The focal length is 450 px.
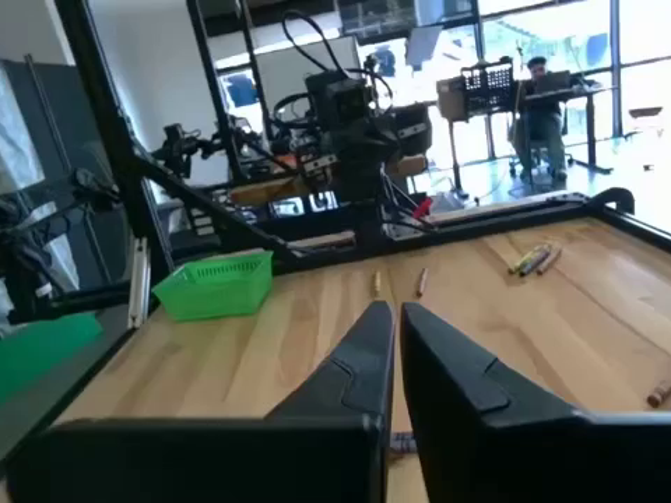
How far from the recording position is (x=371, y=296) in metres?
0.586

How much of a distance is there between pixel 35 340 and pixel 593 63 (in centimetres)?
465.6

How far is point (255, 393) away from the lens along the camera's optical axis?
1.440ft

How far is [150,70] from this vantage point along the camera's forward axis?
3.646 metres

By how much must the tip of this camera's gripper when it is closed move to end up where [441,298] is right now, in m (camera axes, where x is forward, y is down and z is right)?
(0.431, 0.038, 0.110)

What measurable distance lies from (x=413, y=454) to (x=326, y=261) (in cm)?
45.9

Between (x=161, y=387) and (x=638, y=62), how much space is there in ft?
14.969

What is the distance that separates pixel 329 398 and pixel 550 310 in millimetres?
458

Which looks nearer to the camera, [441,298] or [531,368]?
[531,368]

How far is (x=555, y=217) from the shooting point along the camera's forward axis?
2.364 feet

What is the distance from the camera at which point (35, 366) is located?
281.0 cm

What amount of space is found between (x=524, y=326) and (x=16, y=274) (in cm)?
82.8

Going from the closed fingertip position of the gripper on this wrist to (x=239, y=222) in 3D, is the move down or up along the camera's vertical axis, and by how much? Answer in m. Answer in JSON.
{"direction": "up", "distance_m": 0.069}

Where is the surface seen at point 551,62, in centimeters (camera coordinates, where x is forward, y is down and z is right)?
(378.1, -163.0, 186.0)

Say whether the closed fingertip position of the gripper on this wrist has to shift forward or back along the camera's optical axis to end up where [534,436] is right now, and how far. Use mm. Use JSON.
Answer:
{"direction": "back", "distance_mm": 62}

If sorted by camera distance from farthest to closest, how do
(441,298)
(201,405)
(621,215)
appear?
(621,215), (441,298), (201,405)

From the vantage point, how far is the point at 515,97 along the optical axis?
11.636 ft

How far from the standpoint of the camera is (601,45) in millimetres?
3714

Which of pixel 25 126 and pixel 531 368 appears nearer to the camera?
pixel 531 368

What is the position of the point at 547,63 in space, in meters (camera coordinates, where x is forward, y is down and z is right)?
(3.679, -1.573, 1.774)

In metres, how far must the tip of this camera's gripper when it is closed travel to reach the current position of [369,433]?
0.075

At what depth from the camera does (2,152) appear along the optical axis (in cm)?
273.5

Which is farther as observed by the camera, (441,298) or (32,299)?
(32,299)

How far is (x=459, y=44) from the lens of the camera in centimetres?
378.7

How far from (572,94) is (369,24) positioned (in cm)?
175.7

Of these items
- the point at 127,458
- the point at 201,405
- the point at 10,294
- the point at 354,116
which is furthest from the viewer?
the point at 10,294

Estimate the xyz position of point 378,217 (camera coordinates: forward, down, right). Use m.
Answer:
(0.736, -0.056, 0.070)
